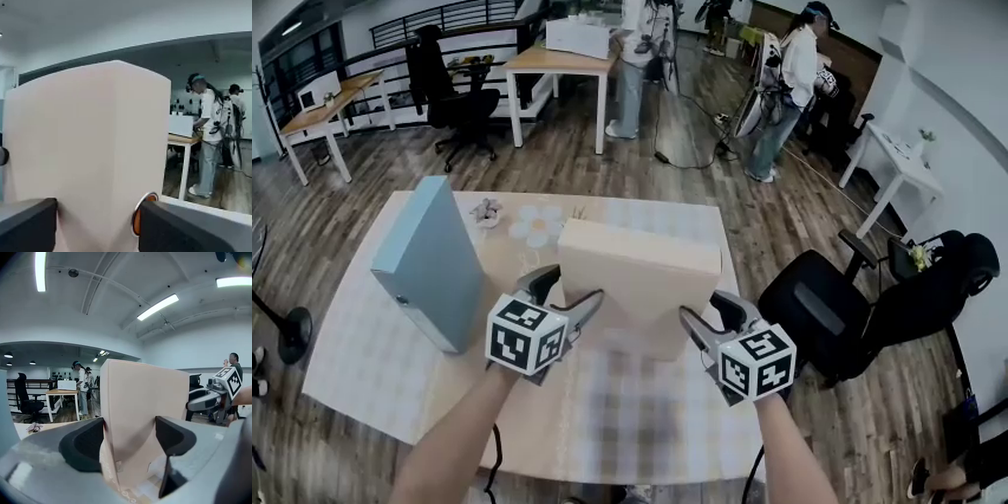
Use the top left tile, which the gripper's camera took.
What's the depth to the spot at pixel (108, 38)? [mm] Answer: 3034 millimeters
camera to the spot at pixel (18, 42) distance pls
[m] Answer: 4.657 meters
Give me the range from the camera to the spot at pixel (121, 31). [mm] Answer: 2866 millimeters
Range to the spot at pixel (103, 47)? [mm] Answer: 3112 millimeters
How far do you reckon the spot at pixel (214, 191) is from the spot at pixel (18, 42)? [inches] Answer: 253.1 inches
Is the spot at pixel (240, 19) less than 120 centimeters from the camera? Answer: no
